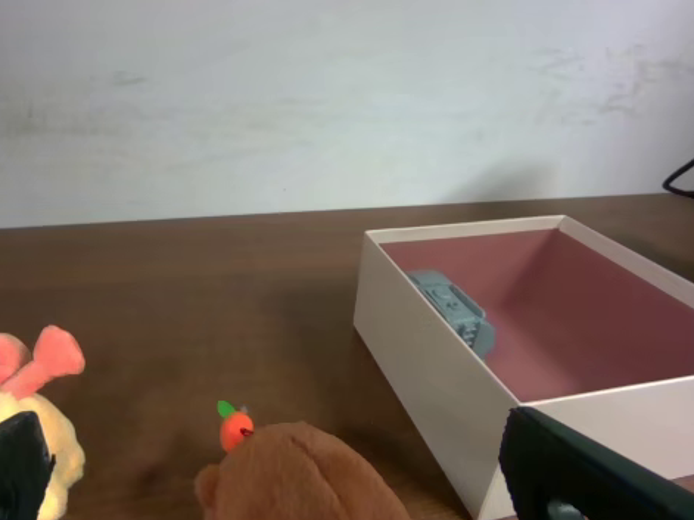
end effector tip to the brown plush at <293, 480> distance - 106 millimeters
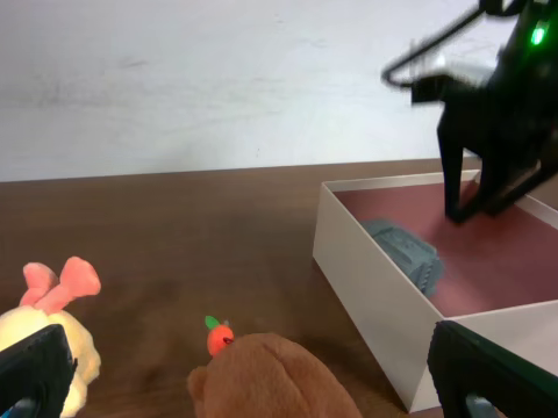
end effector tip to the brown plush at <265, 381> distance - 106 millimeters
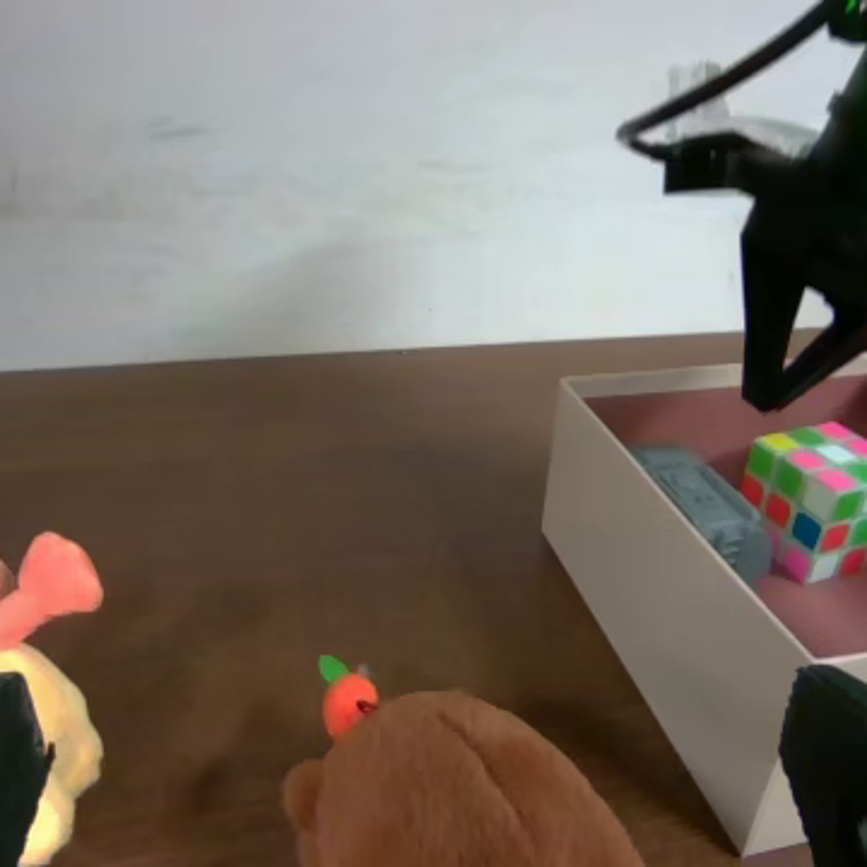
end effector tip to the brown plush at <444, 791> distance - 106 millimeters
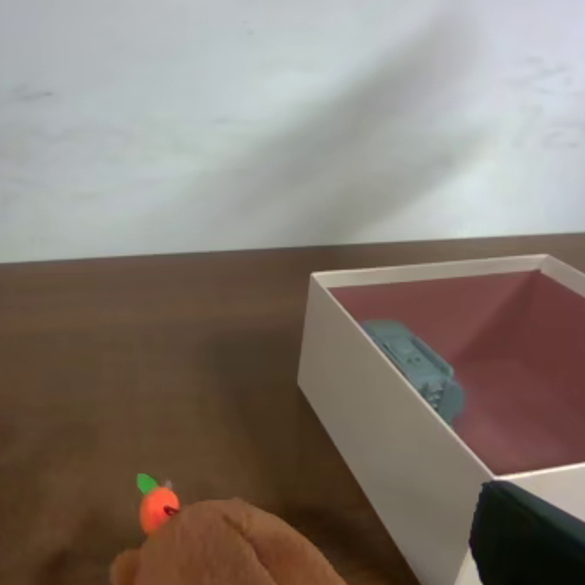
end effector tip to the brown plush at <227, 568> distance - 106 millimeters
